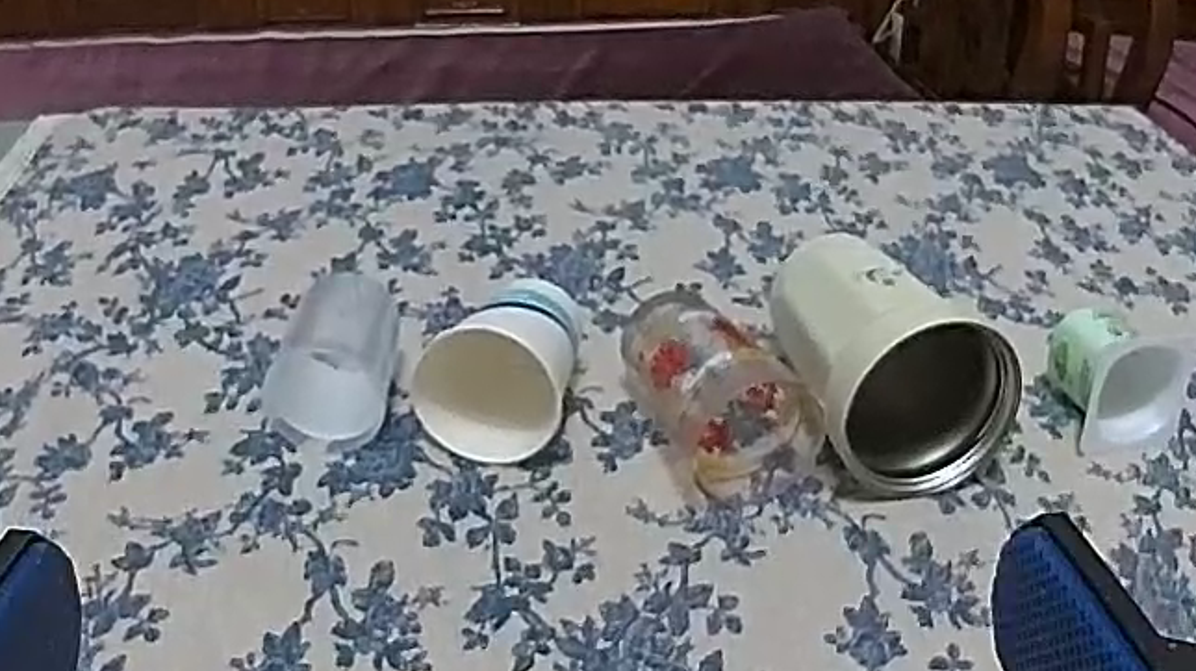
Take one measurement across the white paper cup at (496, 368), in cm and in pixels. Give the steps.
Actual size ≈ 6.8 cm
Edges: (423, 351), (567, 386)
Apparent size = √((567 − 423)² + (386 − 351)²) = 148 px
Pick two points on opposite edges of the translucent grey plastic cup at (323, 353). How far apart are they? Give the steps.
Actual size ≈ 5.9 cm
Edges: (282, 342), (394, 372)
Apparent size = √((394 − 282)² + (372 − 342)²) = 116 px
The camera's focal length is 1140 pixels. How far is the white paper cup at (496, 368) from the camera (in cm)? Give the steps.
Depth = focal length × actual size / apparent size = 1140 × 6.8 / 148 = 52.4 cm
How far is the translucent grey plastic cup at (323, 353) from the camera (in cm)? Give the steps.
Depth = focal length × actual size / apparent size = 1140 × 5.9 / 116 = 58.0 cm
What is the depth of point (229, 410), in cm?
55.7
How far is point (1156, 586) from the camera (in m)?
0.433
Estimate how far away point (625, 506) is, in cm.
50.0
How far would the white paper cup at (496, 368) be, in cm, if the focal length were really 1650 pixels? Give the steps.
Depth = focal length × actual size / apparent size = 1650 × 6.8 / 148 = 75.8 cm
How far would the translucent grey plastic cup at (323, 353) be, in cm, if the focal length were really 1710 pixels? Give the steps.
Depth = focal length × actual size / apparent size = 1710 × 5.9 / 116 = 87.0 cm
